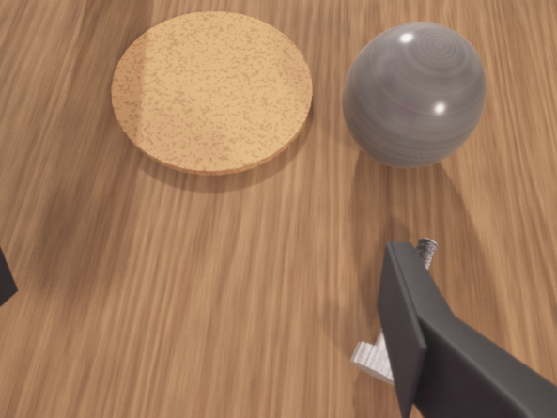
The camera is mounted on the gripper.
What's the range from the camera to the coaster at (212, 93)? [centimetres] About 18.2 cm from the camera.
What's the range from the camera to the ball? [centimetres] About 13.2 cm from the camera.
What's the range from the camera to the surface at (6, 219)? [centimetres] About 15.7 cm from the camera.
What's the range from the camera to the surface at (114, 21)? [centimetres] About 19.8 cm from the camera.
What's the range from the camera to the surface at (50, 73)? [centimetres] About 18.4 cm from the camera.
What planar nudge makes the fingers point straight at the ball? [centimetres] 6.4 cm right and 3.0 cm up, then it's aligned.
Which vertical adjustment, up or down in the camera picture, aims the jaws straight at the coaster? That's a move up.
